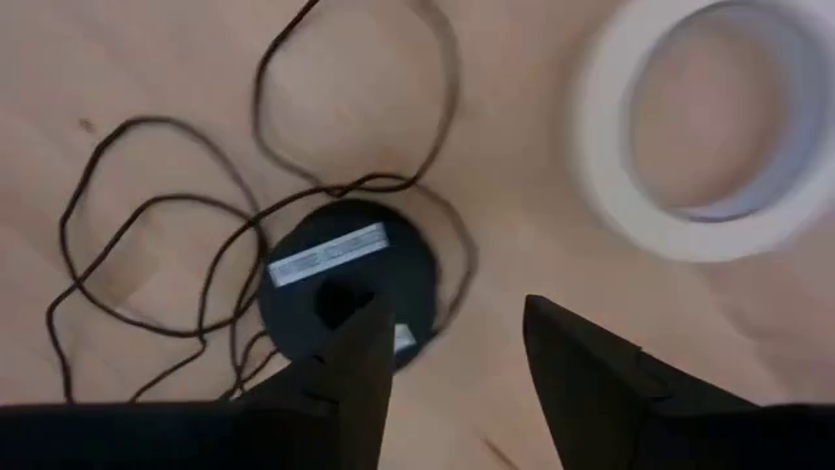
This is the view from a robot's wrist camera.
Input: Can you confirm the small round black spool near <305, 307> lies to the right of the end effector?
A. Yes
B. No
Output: B. No
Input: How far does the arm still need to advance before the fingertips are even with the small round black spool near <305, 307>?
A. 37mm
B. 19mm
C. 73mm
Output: A. 37mm
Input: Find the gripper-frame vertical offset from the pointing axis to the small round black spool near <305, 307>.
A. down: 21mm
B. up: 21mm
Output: A. down: 21mm
